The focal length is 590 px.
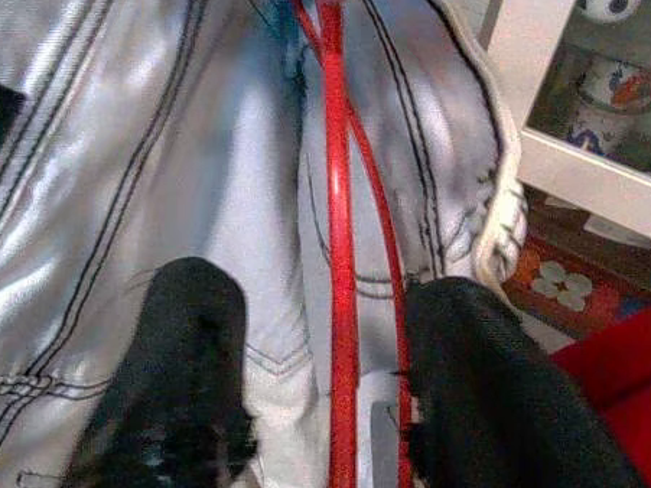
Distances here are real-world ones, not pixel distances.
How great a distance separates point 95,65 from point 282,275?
135mm

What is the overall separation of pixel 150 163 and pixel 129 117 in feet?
0.081

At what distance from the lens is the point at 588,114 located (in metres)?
0.674

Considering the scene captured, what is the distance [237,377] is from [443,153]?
81 millimetres

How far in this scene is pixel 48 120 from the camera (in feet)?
0.521

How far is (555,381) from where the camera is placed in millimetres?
72

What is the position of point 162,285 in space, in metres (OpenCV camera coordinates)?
(-0.025, 0.006, 0.089)

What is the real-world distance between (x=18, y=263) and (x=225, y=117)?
97mm

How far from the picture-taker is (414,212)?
145 mm

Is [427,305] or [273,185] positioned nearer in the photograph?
[427,305]

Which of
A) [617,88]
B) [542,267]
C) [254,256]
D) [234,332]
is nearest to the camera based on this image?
[234,332]

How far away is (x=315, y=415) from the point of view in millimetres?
301

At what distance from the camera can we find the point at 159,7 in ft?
0.566

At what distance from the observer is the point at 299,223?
26.6 cm

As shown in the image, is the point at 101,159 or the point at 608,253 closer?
the point at 101,159

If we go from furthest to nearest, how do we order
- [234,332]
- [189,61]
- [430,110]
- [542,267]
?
1. [542,267]
2. [189,61]
3. [430,110]
4. [234,332]

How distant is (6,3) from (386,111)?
3.89 inches

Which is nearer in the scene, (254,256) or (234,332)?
(234,332)

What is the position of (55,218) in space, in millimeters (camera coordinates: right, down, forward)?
(-84, -8, 176)

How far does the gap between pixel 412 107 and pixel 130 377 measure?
9.7cm

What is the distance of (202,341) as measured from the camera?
0.075m

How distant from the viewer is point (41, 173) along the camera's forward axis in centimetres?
16.4

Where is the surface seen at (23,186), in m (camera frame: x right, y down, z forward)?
(-0.087, -0.016, 0.162)
